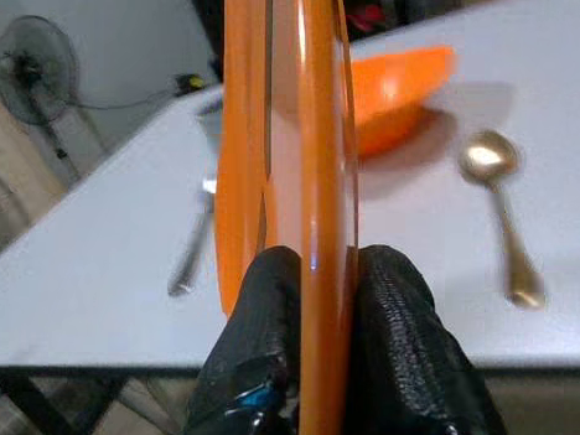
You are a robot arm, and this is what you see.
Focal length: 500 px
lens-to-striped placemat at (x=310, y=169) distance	Not in this picture.
spoon in frame	Yes.
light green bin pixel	Not in this picture.
